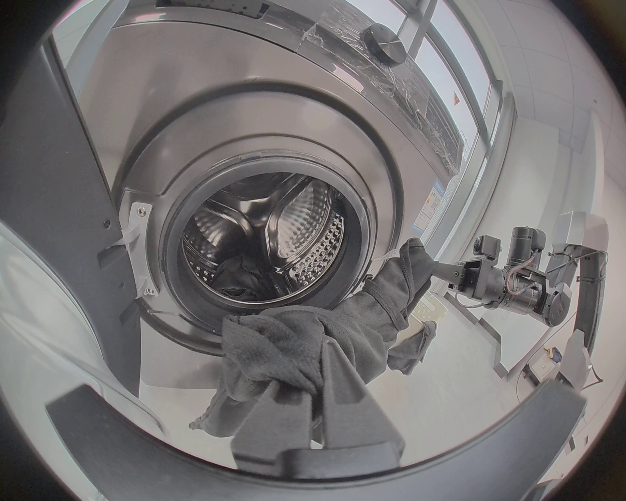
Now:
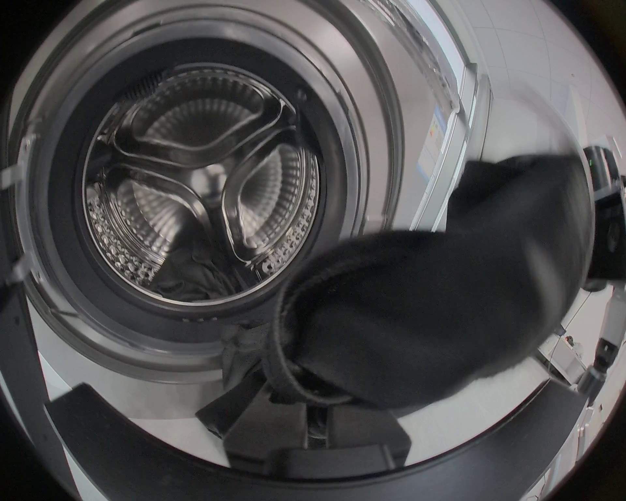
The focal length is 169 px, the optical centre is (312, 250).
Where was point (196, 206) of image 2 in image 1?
[244, 224]
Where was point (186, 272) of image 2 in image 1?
[239, 279]
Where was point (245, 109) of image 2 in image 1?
hidden
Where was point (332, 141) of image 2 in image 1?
[354, 220]
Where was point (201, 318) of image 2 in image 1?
[253, 312]
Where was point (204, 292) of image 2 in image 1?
[254, 294]
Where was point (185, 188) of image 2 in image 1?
[237, 211]
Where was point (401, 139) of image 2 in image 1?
[402, 213]
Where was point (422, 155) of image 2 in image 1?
[418, 217]
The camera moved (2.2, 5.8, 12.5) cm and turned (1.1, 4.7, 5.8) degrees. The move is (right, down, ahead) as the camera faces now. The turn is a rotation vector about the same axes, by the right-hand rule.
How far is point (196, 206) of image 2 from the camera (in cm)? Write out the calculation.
In image 1: (244, 224)
Lens distortion: too large to triangulate
Depth by eye ~ 33.2 cm
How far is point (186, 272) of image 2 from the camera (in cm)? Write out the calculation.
In image 1: (239, 279)
Lens distortion: too large to triangulate
Depth by eye ~ 24.7 cm
